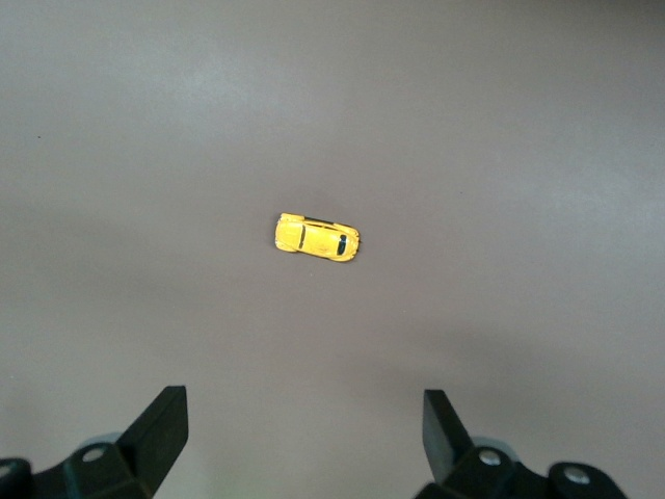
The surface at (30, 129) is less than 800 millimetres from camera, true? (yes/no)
Yes
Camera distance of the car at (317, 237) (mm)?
About 492 millimetres
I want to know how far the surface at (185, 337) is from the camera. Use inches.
About 21.9 inches
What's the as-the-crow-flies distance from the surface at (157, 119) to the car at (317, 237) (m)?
About 0.260 metres
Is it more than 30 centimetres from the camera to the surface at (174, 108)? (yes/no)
Yes
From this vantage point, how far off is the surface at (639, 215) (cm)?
About 49.7 centimetres
